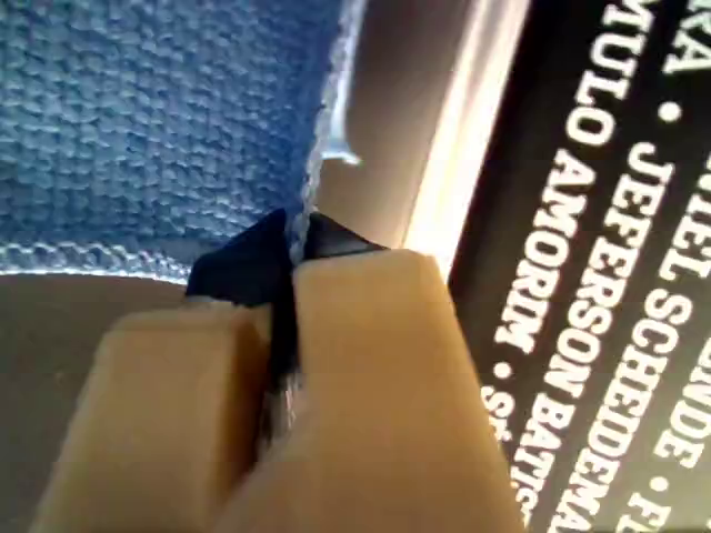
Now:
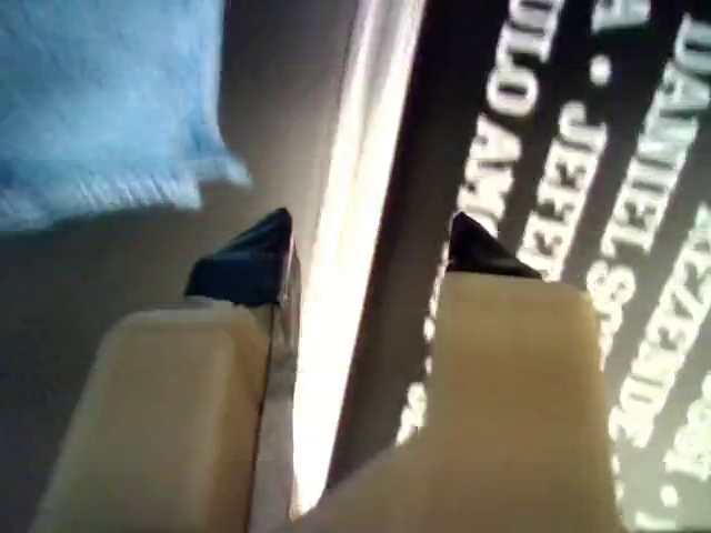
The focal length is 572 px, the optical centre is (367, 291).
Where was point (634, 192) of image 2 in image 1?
[695, 224]
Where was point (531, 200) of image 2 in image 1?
[599, 223]
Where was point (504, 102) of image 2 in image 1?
[582, 135]
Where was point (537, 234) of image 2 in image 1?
[603, 255]
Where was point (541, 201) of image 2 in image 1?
[609, 225]
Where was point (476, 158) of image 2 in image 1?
[553, 183]
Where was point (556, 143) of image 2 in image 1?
[625, 175]
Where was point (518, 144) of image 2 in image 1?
[591, 173]
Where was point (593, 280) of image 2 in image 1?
[652, 301]
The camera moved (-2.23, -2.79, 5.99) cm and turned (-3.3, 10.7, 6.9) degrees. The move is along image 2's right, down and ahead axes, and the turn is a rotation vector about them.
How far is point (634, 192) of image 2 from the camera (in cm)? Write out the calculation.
Match in image 1: (695, 224)
Lens distortion: small
Corrected for the turn = (695, 224) rotated by (3.3, -10.7, -6.9) degrees = (557, 167)
Parallax in x = 557 − 634 = -77 px
Pixels from centre = 557 − 367 = 190 px
Depth = (focal length × move right − pixels from centre × move ahead) / parallax = (572 × (-2.23) − 190 × 5.99) / (-77) = (-1275.56 − 1138.1) / (-77) = -2413.66 / (-77) = 31.3 cm
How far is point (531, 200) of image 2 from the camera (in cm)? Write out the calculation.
Match in image 1: (599, 223)
Lens distortion: small
Corrected for the turn = (599, 223) rotated by (3.3, -10.7, -6.9) degrees = (473, 174)
Parallax in x = 473 − 531 = -58 px
Pixels from centre = 473 − 367 = 106 px
Depth = (focal length × move right − pixels from centre × move ahead) / parallax = (572 × (-2.23) − 106 × 5.99) / (-58) = (-1275.56 − 634.94) / (-58) = -1910.5 / (-58) = 32.9 cm
